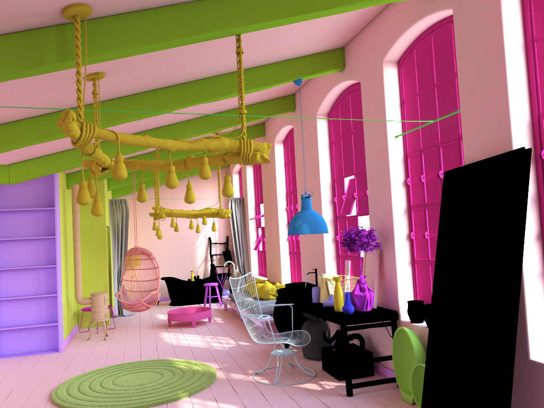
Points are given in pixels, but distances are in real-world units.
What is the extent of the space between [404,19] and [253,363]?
4588 millimetres

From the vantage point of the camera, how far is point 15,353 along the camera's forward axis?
763 cm

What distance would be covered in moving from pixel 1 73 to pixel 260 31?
2.44 metres

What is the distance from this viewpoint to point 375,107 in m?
5.46

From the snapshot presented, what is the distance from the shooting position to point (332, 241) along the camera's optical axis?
23.6ft

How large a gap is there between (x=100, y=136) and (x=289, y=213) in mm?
6379

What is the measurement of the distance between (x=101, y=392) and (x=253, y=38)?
4.20m

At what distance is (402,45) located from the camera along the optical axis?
200 inches

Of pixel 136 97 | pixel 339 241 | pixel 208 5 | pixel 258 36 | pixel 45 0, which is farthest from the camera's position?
pixel 339 241

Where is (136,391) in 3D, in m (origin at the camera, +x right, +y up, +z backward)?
(-1.51, -2.03, -5.23)

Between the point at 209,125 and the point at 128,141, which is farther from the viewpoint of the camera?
the point at 209,125

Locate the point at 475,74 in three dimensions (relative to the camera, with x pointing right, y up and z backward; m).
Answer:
(1.67, 1.11, -3.86)

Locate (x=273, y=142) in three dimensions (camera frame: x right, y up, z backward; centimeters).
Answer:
(4, 136, -949)

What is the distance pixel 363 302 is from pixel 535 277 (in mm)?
1998

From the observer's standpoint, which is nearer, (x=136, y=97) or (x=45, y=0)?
(x=45, y=0)

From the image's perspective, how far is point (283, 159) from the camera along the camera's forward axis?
9.51 metres

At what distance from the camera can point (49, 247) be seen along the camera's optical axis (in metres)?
7.87

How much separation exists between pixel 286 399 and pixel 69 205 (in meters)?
6.31

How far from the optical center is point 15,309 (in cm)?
768

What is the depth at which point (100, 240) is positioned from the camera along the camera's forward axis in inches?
391

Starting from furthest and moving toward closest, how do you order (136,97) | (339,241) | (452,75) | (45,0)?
(339,241), (136,97), (452,75), (45,0)

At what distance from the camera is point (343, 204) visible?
6824 mm

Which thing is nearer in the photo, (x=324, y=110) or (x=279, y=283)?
(x=324, y=110)
